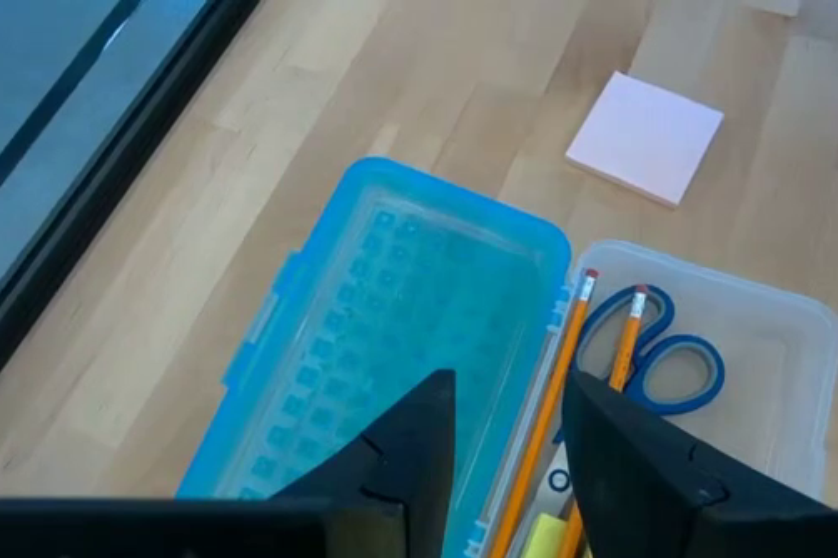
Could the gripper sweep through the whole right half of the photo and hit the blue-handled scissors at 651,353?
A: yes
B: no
A: yes
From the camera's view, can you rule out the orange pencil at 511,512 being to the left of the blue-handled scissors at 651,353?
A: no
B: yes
A: no
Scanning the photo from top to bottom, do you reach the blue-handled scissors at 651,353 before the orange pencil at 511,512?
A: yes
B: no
A: yes
